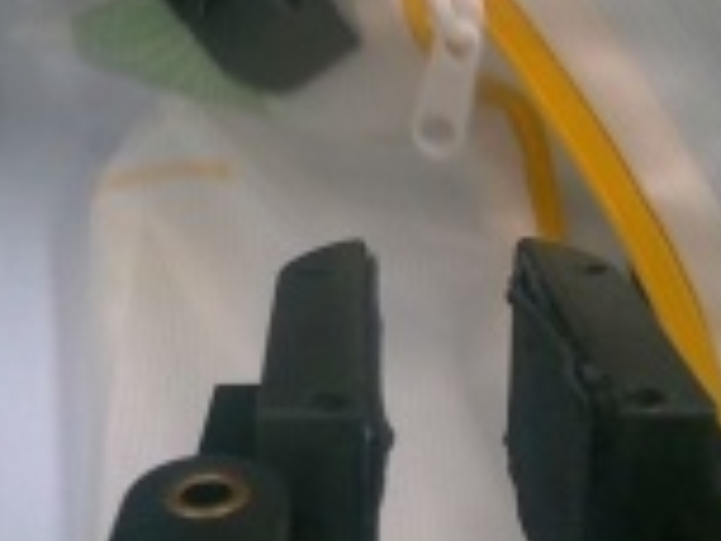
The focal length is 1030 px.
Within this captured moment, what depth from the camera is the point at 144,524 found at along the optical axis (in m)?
0.066

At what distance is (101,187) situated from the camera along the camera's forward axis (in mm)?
197

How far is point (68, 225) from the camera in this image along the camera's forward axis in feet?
0.634

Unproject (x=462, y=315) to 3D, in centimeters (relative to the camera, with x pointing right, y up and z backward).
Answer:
(1.7, -0.7, -17.1)

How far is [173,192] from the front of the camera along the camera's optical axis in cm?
19.2

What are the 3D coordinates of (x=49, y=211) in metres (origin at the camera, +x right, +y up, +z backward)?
(-0.059, 0.011, -0.195)

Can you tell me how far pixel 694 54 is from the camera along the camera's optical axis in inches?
5.17

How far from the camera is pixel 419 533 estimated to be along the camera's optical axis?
0.161m

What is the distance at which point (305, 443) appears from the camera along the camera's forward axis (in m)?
0.074

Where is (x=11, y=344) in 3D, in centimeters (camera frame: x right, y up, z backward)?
(-6.1, -1.3, -17.9)

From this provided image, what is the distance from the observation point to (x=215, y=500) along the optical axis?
0.229ft

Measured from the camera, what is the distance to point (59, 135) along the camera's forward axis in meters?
0.205

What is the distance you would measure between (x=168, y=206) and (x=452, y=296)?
2.23 inches

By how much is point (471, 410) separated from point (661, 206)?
0.052m

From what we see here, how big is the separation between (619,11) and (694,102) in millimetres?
15
